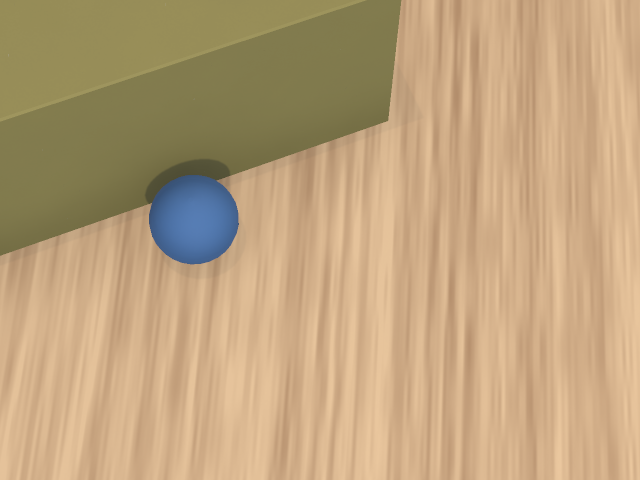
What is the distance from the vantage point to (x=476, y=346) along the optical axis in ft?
1.804

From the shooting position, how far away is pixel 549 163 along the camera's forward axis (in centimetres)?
58.3

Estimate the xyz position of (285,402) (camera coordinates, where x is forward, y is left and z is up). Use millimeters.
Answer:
(540, 13, -62)

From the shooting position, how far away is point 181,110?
1.701 feet

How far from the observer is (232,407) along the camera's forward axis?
539mm

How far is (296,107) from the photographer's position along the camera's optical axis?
1.803 feet

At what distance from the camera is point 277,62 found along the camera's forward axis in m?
0.515

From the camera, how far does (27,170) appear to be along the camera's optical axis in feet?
1.685

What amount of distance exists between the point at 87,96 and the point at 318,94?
0.329ft

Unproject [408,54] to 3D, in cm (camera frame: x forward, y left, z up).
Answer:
(60.5, -3.8, 7.9)

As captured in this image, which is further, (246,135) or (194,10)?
(246,135)

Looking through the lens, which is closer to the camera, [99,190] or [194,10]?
[194,10]

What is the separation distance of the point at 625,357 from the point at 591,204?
0.217 feet

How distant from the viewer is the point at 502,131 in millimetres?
589

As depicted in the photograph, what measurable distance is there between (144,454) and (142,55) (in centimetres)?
15.0

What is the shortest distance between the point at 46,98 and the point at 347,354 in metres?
0.154
